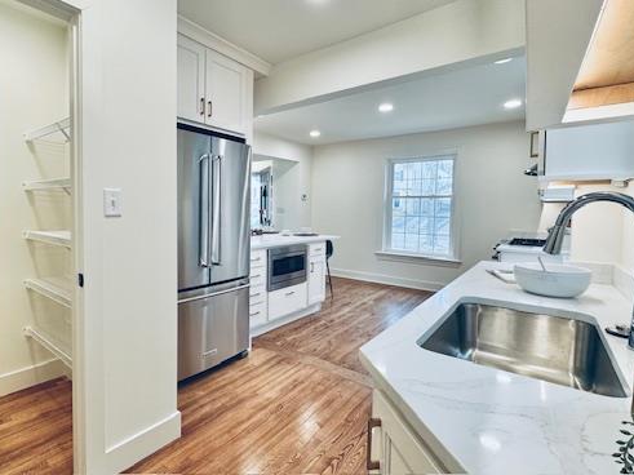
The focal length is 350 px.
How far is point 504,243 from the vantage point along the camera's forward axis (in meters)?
4.32

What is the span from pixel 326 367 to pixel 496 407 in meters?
2.26

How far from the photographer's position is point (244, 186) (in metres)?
2.72

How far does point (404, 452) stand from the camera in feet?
2.29

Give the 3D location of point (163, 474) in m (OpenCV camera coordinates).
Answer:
(-0.73, 1.11, 1.55)

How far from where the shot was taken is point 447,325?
132 cm

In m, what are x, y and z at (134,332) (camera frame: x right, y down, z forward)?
(-0.88, 0.46, 1.57)

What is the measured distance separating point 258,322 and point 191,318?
1.03 m

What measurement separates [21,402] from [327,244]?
3.48 metres

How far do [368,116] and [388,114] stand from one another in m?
0.25

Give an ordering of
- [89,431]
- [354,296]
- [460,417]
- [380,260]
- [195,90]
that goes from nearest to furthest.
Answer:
[460,417], [89,431], [195,90], [354,296], [380,260]

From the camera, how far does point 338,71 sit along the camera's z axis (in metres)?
2.63

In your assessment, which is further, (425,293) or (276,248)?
(425,293)

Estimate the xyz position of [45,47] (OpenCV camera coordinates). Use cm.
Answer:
(-192, -134, 224)

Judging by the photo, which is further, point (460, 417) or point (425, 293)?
point (425, 293)

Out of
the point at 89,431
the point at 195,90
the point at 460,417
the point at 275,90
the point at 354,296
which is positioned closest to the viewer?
the point at 460,417

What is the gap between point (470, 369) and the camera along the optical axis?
82 centimetres

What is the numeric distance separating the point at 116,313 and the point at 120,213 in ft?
1.49

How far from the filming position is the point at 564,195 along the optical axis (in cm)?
331

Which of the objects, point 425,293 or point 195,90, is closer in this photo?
point 195,90

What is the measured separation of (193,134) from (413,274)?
15.1ft

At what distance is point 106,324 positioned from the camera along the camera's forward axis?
144 centimetres

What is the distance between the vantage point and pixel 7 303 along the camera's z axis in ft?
6.86
